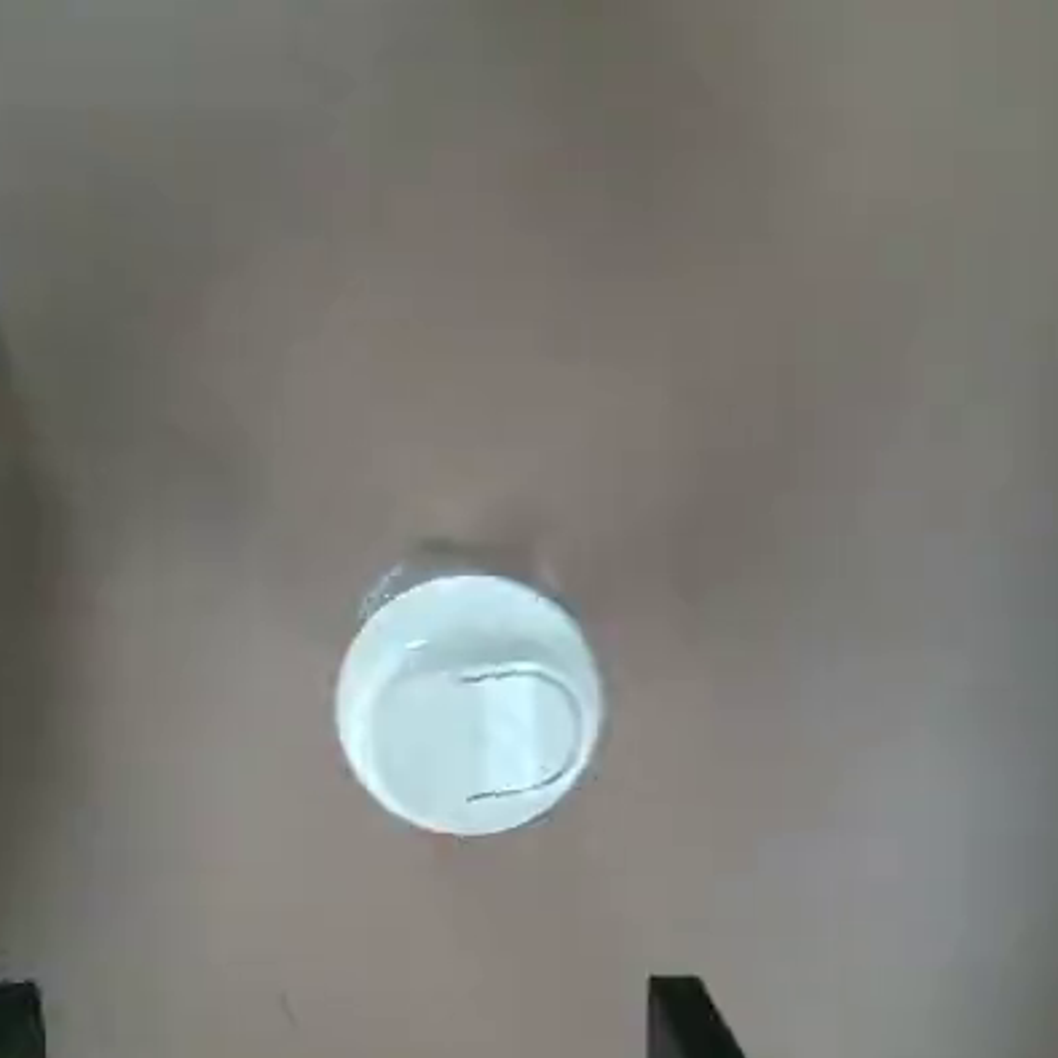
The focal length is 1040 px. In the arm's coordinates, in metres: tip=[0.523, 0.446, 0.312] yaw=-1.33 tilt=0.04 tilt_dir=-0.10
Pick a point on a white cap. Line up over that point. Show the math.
White cap: pixel (467, 705)
Where the gripper would land: (387, 693)
Error right in the picture ≈ 0.020 m
Error up in the picture ≈ 0.035 m
Picture right, in the arm's axes = (cos(yaw), sin(yaw)) = (cos(-1.33), sin(-1.33)) = (0.238, -0.971)
Picture up, in the arm's axes = (-sin(yaw), cos(yaw)) = (0.971, 0.238)
Move = error right * picture right + error up * picture up = 0.020 * (0.238, -0.971) + 0.035 * (0.971, 0.238) = (0.039, -0.011) m
New position = tip + move = (0.523, 0.446) + (0.039, -0.011) = (0.562, 0.435) m
Length of the move = sqrt(0.039^2 + (-0.011)^2) = 0.041 m
Lined up to begin with (within 0.02 m)? 0.041 >= 0.02, so no
